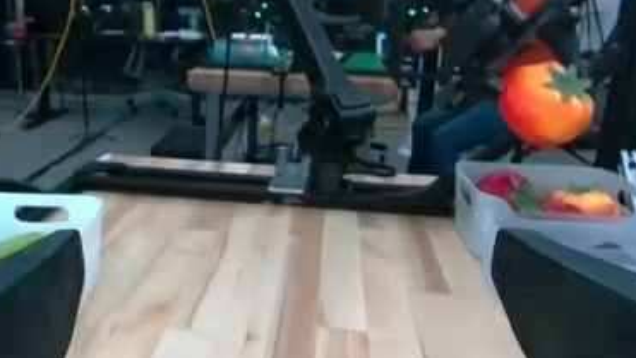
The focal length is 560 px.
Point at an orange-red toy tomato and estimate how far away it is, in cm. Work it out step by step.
Pixel: (547, 107)
Endpoints: (538, 64), (554, 146)
Span in the image = √((554 − 538)² + (146 − 64)²) = 84 px
Real span ≈ 7.8 cm
Distance from the camera = focal length × real span ÷ span in the image = 560 × 7.8 ÷ 84 = 52.0 cm
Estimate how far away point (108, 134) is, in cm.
417.2
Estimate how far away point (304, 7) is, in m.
0.783
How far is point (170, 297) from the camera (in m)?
0.548
